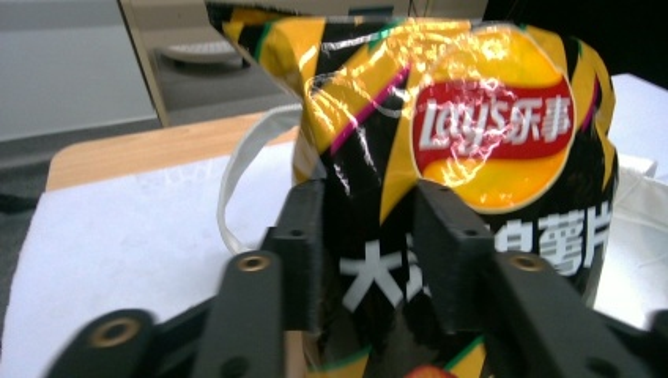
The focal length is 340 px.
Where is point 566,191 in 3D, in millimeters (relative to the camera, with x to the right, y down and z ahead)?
(79, 1, 116)

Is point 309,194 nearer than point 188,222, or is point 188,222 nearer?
point 309,194

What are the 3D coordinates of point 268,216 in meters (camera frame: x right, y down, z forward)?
(-0.054, 0.022, 0.278)

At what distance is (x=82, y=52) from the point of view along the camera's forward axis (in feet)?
3.505

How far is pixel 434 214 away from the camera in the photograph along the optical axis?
0.084 m

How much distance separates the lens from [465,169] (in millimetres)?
107

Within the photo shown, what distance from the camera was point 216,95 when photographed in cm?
158.4

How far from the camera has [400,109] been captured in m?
0.101

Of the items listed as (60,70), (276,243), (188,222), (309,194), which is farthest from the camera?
(60,70)

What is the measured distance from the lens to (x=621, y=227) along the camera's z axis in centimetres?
22.2

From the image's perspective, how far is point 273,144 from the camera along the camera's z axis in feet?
1.178

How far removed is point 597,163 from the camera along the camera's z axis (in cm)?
12.1

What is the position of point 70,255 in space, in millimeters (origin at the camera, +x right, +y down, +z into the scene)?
(-185, 47, 238)

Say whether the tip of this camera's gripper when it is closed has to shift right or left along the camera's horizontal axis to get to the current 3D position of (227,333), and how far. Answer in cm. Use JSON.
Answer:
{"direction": "left", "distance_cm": 2.5}

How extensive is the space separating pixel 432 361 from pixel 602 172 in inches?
3.58

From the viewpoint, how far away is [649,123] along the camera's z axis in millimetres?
442

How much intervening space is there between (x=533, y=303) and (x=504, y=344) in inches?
0.44

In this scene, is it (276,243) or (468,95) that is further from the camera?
(468,95)

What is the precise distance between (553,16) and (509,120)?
147.9 centimetres

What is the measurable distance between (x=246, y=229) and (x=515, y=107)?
0.210 meters

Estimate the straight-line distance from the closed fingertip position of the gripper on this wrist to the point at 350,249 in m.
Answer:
0.019

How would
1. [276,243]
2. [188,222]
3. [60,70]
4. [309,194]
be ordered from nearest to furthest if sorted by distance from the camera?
1. [276,243]
2. [309,194]
3. [188,222]
4. [60,70]

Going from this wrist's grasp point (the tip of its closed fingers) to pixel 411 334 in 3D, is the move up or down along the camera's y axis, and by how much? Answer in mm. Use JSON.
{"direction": "down", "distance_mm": 36}

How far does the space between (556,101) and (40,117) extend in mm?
1482

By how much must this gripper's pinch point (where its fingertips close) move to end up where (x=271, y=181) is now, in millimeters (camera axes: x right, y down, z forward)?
(-66, -14, 196)

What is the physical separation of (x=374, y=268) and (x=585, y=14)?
1508mm

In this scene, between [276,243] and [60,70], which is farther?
[60,70]
